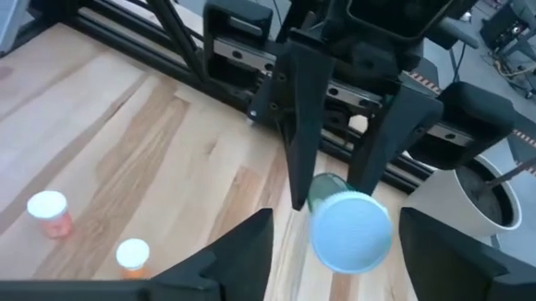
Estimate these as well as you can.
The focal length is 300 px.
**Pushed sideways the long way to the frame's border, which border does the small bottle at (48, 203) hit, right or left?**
Right

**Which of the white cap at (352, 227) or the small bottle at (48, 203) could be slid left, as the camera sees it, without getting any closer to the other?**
The small bottle

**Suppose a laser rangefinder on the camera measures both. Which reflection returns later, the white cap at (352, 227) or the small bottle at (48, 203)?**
The small bottle

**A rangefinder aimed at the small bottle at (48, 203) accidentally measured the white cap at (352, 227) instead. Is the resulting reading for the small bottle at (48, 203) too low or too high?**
Too low

